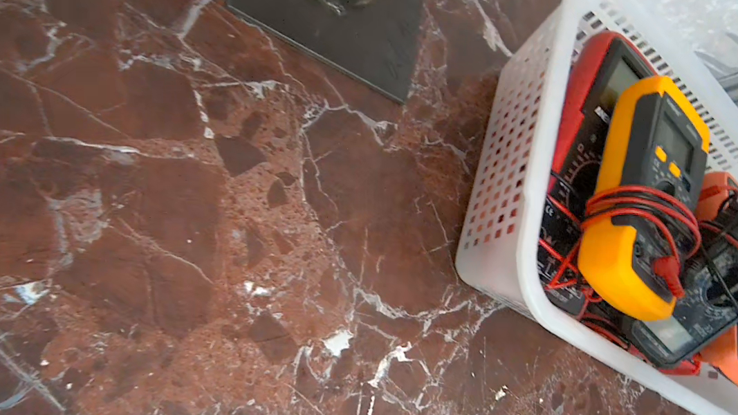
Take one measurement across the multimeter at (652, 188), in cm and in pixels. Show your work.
Physical size ≈ 14.7 cm
Opposite edges: (619, 310), (679, 89)
Size in pixels = √((679 − 619)² + (310 − 89)²) = 229 px
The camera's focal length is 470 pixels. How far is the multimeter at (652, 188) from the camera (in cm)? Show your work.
Distance = focal length × physical size ÷ size in pixels = 470 × 14.7 ÷ 229 = 30.2 cm
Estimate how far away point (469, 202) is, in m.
0.39
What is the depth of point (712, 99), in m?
0.42
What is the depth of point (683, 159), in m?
0.31
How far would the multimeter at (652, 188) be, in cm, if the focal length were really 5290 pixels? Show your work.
Distance = focal length × physical size ÷ size in pixels = 5290 × 14.7 ÷ 229 = 339.6 cm
